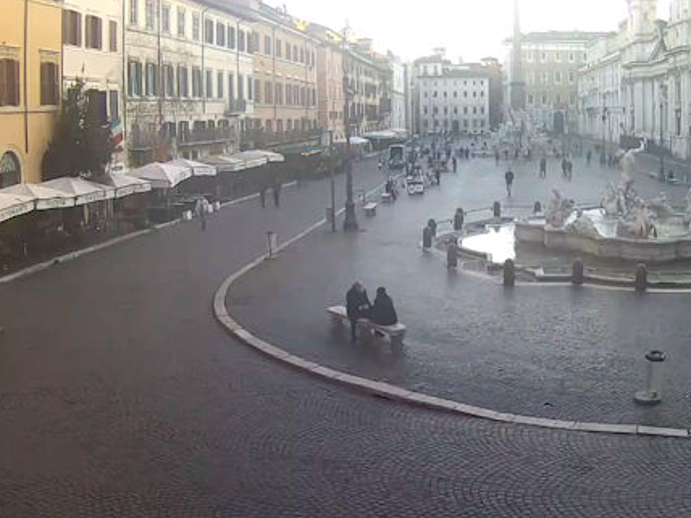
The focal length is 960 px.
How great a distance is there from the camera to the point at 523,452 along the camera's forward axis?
36.2 feet

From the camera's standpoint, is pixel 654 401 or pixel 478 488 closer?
pixel 478 488

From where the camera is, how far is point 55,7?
3343 centimetres

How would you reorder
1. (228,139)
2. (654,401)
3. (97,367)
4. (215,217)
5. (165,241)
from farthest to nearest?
(228,139), (215,217), (165,241), (97,367), (654,401)

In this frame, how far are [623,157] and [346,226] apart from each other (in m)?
9.80

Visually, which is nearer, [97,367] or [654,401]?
[654,401]

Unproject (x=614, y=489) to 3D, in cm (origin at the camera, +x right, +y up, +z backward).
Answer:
(280, -241, -985)

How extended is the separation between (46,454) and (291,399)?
11.3 ft

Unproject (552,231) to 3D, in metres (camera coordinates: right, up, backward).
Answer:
(6.28, 0.83, -28.77)

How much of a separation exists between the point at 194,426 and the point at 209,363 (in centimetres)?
329

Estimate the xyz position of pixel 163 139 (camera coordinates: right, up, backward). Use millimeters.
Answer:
(-8245, 5430, -43996)

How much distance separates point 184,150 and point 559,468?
39145 mm

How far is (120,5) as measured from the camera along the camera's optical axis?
3989cm

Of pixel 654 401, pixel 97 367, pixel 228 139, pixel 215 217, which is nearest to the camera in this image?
pixel 654 401

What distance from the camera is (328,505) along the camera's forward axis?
374 inches

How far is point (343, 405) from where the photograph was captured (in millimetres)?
12992

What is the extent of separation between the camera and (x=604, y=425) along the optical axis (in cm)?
1193

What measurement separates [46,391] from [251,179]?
41764mm

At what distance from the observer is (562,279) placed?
22.8 m

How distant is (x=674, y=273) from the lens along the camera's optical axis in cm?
2397

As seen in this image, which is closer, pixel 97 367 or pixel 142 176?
pixel 97 367

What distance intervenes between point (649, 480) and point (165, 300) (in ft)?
42.5

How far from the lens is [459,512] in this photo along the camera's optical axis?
932 cm
